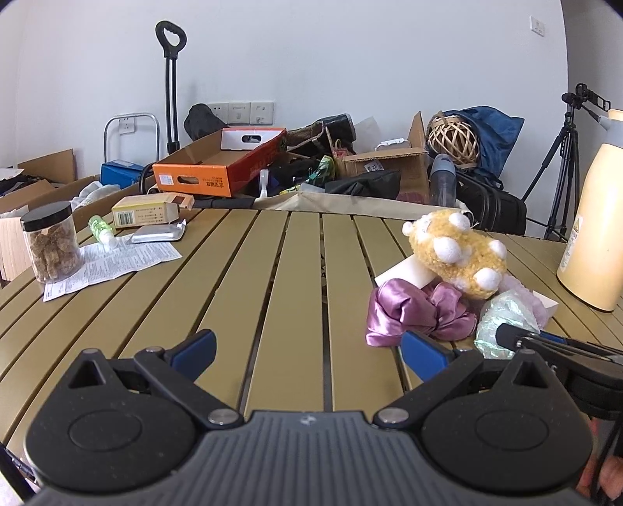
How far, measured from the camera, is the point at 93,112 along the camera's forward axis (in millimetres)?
906

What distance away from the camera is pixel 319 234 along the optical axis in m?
0.47

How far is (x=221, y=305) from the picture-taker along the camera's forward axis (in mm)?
283

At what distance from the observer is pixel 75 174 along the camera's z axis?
40.07 inches

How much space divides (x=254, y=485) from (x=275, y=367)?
0.605 ft

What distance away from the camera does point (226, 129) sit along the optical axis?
847mm

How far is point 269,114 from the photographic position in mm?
979

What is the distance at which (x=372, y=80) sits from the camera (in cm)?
90.3

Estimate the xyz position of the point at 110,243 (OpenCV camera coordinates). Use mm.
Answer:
(-302, -24, 365)

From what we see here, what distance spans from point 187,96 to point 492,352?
1.20m

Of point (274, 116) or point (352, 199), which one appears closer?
point (352, 199)

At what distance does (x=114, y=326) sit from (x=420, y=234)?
30.0cm

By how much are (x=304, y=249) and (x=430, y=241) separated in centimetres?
21.5

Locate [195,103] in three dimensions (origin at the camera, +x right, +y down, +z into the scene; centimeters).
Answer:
(-44.4, -60.5, 94.5)

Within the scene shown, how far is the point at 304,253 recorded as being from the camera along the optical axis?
0.40m

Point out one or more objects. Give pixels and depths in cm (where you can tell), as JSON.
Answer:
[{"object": "wrapper", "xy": [504, 317], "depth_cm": 19.6}, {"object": "paper sheet", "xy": [117, 265], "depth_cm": 33.2}, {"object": "foil pack", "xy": [158, 234], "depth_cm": 41.4}, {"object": "jar", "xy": [51, 243]}, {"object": "small box", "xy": [146, 212], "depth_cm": 44.9}]

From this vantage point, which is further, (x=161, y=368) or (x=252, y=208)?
(x=252, y=208)
